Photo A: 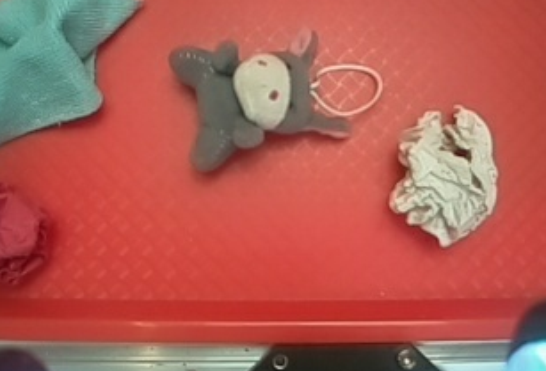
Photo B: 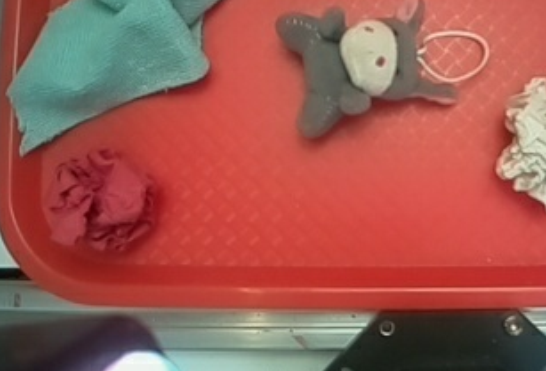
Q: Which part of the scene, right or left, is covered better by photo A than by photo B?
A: right
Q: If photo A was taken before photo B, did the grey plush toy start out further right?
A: no
